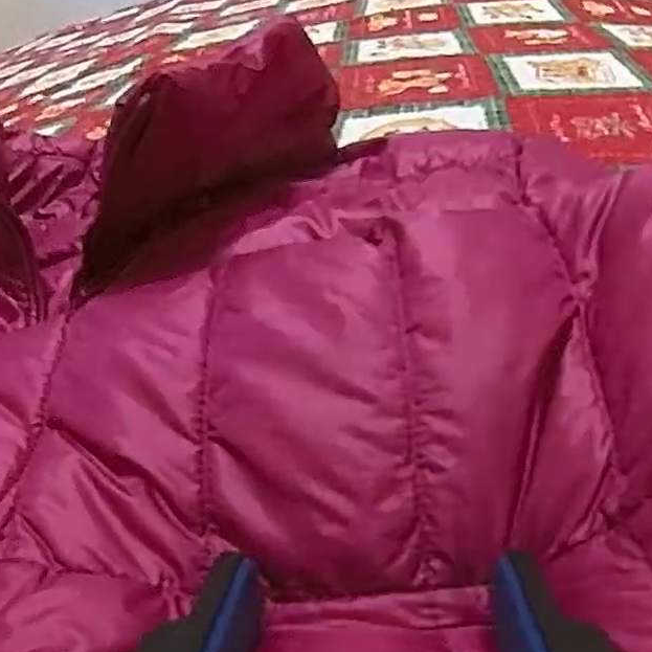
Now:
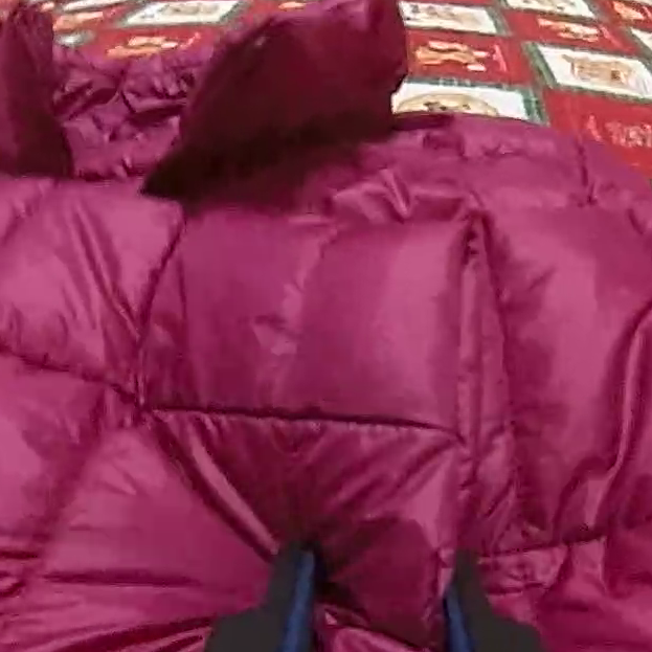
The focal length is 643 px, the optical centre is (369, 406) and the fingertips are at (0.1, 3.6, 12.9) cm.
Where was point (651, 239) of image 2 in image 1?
[556, 224]
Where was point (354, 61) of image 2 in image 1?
[261, 100]
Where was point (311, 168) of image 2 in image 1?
[241, 211]
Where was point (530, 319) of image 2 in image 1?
[436, 327]
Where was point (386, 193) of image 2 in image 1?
[310, 222]
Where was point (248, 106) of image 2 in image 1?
[156, 160]
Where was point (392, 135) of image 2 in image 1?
[332, 168]
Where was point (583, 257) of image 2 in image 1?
[484, 255]
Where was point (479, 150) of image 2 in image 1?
[411, 167]
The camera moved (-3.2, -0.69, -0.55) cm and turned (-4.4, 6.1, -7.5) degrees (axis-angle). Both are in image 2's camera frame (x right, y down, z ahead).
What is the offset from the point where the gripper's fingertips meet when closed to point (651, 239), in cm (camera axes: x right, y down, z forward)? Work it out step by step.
Match in image 1: (556, 224)
Lens distortion: too large to triangulate
Estimated depth ≈ 15.4 cm
Right of the camera ≈ 7.5 cm
Down from the camera ≈ -4.4 cm
From the fingertips = (right, down, depth) - fingertips = (7.5, -4.4, 15.4) - (0.1, 3.6, 12.9) = (7.4, -8.0, 2.5) cm
Between the fingers? no
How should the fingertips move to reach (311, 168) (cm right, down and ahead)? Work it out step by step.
Match in image 1: (241, 211)
Lens distortion: small
With the camera's turn undone = (241, 211) rotated by (4.4, -6.1, 7.5) degrees = (195, 129)
Disparity in x = 195 - 311 = -116 px
Pixels from centre = 195 - 369 = -174 px
Depth = (focal length * move right - pixels from centre * move ahead) / disparity = (643 * (-3.2) - (-174) * (-0.55)) / (-116) = (-2057.6 - 95.7) / (-116) = -2153.3 / (-116) = 18.6 cm
Right of the camera ≈ -1.8 cm
Down from the camera ≈ -7.3 cm
From the fingertips = (right, down, depth) - fingertips = (-1.8, -7.3, 18.6) - (0.1, 3.6, 12.9) = (-1.9, -10.9, 5.7) cm
Between the fingers? no
